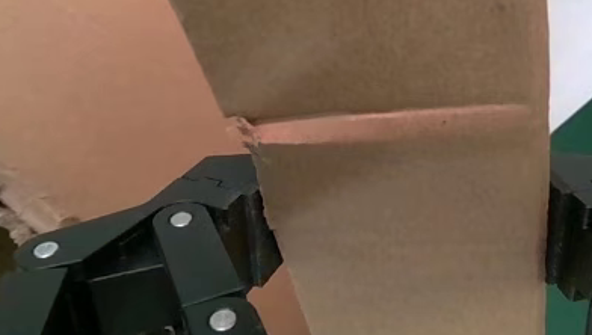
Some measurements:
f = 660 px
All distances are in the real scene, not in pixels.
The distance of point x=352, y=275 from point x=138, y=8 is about 10 inches.
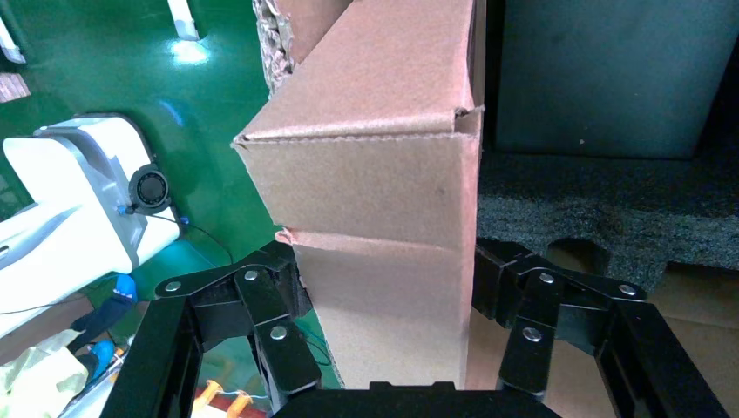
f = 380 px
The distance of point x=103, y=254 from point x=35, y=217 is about 9 inches.
